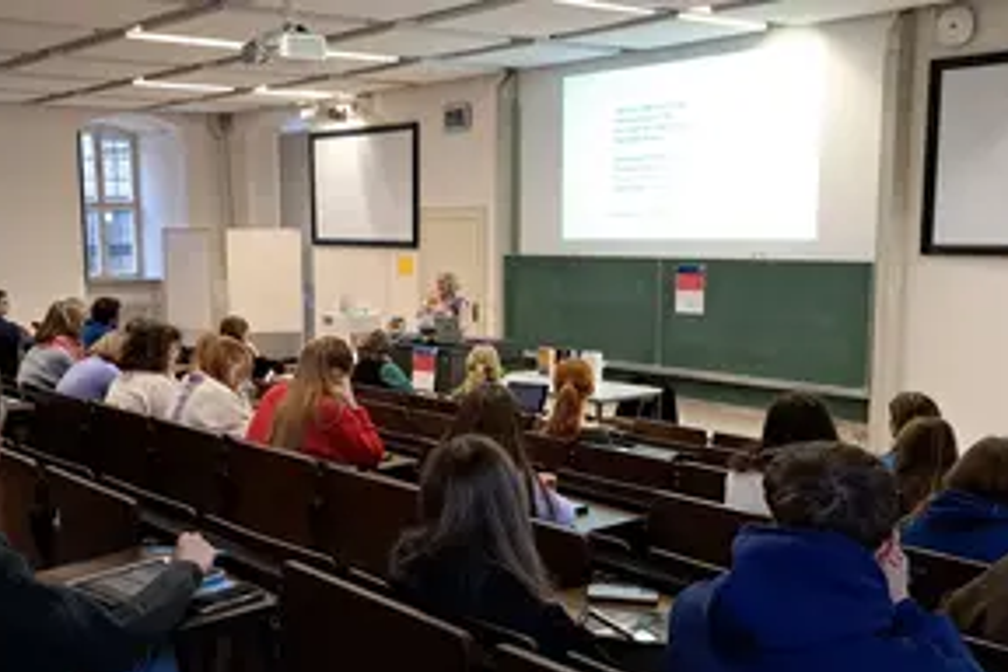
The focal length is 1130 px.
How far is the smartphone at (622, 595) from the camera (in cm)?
254.5
